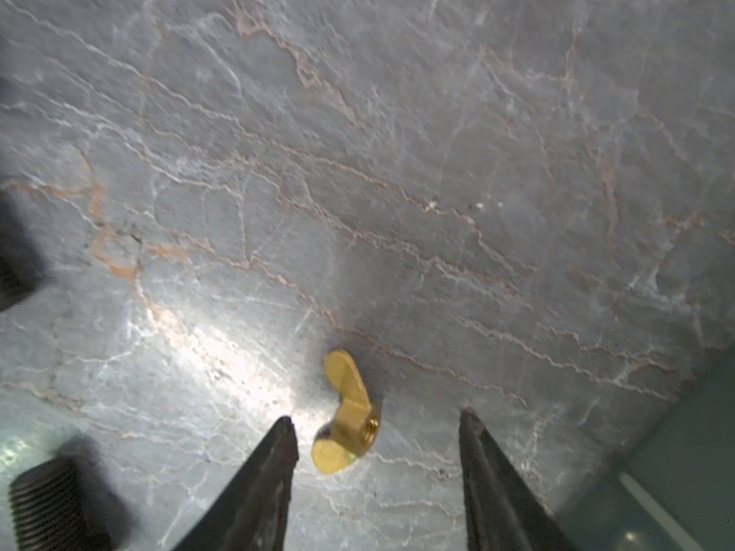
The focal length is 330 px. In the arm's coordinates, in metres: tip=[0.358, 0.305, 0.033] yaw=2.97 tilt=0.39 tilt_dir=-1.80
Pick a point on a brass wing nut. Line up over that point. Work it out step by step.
Brass wing nut: pixel (346, 412)
Going straight down, the gripper lands at: (381, 403)
Offset right in the image ~ -0.012 m
Offset up in the image ~ 0.002 m
Image right, in the arm's axes = (cos(yaw), sin(yaw)) = (cos(2.97), sin(2.97)) = (-0.985, 0.171)
Image up, in the arm's axes = (-sin(yaw), cos(yaw)) = (-0.171, -0.985)
Move = offset right * image right + offset up * image up = -0.012 * (-0.985, 0.171) + 0.002 * (-0.171, -0.985) = (0.011, -0.004) m
Target = tip + move = (0.358, 0.305) + (0.011, -0.004) = (0.369, 0.301) m
Length of the move = sqrt(0.011**2 + (-0.004)**2) = 0.012 m
Already lined up (within 0.02 m)? 0.012 < 0.02, so yes
